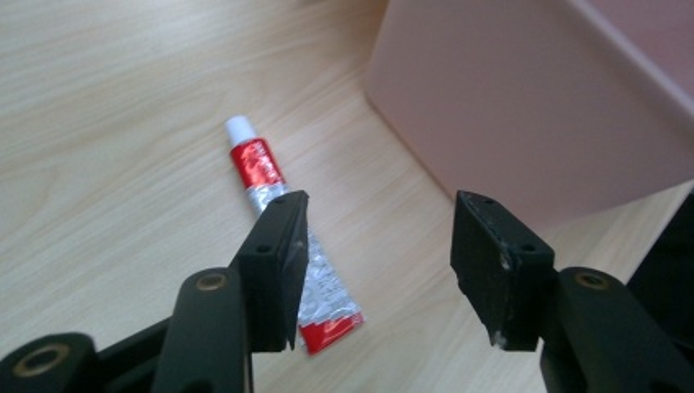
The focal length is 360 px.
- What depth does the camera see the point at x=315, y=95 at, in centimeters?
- 23.1 cm
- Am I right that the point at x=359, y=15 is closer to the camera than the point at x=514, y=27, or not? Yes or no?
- No
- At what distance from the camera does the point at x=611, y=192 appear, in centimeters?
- 14.0 cm
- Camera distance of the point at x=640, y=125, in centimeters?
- 11.5 cm
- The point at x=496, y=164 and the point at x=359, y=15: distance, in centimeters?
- 16.3 cm
